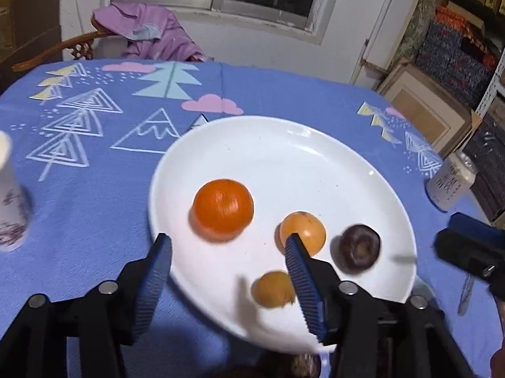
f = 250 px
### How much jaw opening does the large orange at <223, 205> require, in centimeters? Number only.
5

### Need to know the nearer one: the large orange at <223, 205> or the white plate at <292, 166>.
large orange

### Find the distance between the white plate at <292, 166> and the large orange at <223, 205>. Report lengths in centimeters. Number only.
13

